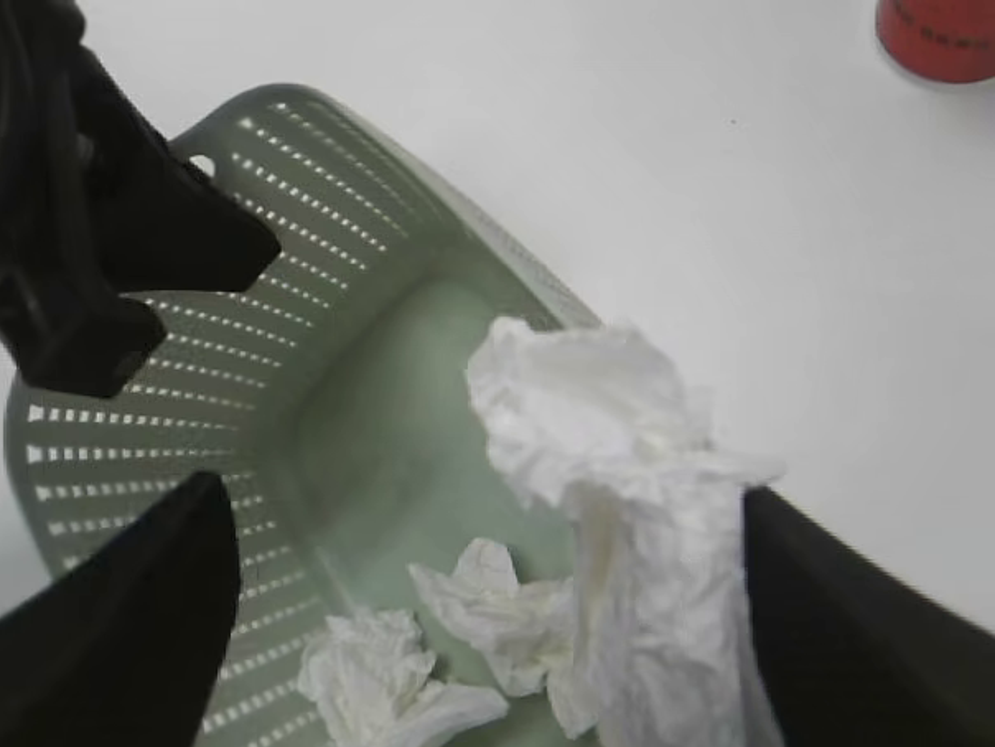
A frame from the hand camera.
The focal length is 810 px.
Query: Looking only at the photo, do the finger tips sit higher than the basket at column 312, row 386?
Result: No.
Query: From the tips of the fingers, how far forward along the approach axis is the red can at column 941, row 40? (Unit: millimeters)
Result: 179 mm.
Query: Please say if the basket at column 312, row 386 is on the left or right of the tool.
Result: Left.
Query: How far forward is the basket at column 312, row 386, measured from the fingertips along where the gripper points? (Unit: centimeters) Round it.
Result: 20 cm.
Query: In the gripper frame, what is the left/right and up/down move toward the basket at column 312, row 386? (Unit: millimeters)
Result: 59 mm left and 72 mm down.
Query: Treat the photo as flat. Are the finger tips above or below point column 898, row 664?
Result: Above.
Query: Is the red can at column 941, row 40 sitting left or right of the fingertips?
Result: Right.
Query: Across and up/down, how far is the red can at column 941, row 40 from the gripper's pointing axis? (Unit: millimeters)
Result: 158 mm right and 60 mm up.
